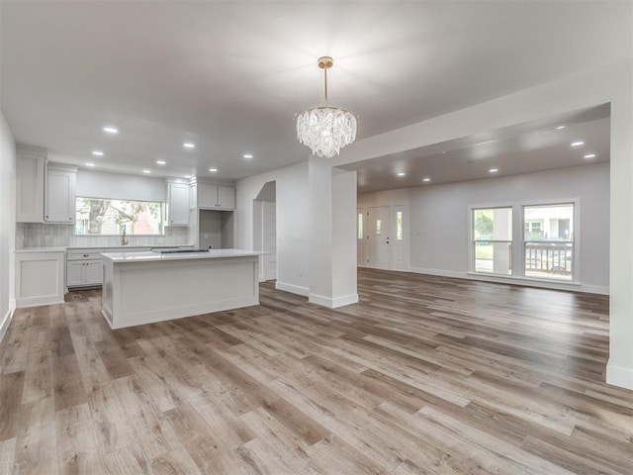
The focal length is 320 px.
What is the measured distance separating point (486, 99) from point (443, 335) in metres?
2.61

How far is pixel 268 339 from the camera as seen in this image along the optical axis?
357 cm

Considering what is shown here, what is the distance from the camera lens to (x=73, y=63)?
257 cm

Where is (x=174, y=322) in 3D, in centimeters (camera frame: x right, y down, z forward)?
(-193, 115, 430)

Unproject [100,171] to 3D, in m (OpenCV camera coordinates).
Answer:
(-4.74, -1.44, 6.95)

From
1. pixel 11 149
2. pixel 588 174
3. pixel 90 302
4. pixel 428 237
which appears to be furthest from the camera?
pixel 428 237

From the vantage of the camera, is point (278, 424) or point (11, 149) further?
point (11, 149)

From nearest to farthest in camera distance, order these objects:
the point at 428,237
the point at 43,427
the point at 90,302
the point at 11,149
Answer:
the point at 43,427 < the point at 11,149 < the point at 90,302 < the point at 428,237

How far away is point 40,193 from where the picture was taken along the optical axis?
5.19 metres

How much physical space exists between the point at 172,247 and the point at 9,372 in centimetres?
504

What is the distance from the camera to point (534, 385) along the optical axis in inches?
98.9

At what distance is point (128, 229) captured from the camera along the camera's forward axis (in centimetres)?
742

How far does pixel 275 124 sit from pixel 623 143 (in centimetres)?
336

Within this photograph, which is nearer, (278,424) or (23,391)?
(278,424)

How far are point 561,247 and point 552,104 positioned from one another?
5.37 metres

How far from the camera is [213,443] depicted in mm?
1818

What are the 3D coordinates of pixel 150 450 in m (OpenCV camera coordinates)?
(-0.92, 1.18, 1.76)

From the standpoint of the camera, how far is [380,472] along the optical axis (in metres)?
1.61

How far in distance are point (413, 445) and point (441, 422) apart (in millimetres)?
335

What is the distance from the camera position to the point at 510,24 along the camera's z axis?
208 centimetres

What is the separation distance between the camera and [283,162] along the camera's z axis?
611cm

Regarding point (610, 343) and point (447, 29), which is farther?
point (610, 343)

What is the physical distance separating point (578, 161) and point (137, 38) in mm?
7411
